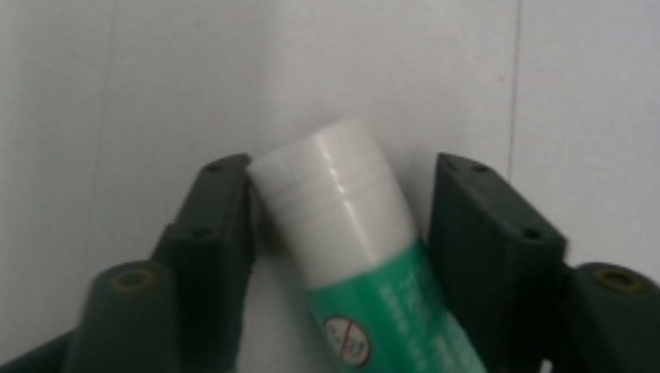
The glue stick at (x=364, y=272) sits 9.1 centimetres from the camera.
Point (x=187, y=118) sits 10.8 centimetres from the camera.
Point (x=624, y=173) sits 11.9 centimetres from the camera.
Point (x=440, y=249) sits 8.8 centimetres from the camera.
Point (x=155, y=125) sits 10.7 centimetres from the camera.
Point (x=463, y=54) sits 11.6 centimetres from the camera.
